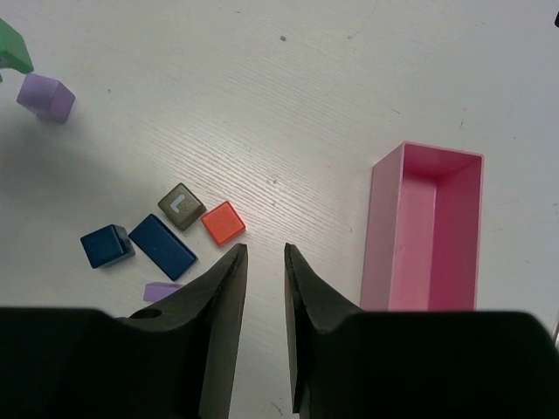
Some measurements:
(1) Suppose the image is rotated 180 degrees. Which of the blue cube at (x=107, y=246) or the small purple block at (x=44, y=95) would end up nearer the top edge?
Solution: the blue cube
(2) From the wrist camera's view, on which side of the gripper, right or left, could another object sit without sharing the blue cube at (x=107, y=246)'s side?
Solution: right
